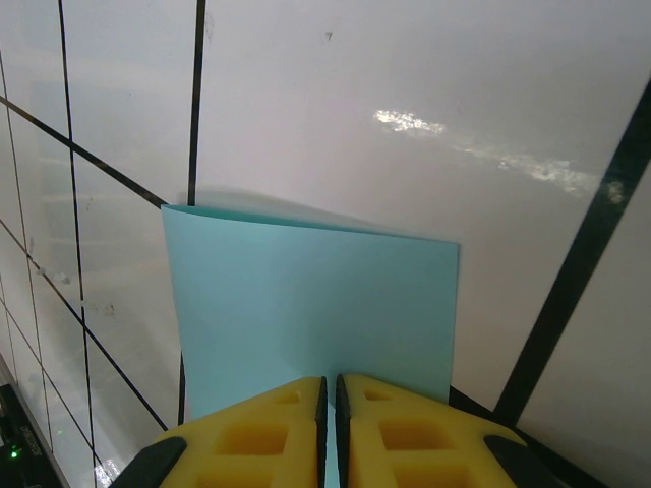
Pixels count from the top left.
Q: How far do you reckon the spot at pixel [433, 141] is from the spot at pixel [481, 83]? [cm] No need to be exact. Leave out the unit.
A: 1
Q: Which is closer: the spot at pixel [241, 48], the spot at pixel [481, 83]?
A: spot at pixel [481, 83]
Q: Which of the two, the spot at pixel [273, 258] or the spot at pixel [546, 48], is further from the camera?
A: spot at pixel [273, 258]
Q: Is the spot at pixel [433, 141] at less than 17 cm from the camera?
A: Yes
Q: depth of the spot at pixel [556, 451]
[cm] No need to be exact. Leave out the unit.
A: 6
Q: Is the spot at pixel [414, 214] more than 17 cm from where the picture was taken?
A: No
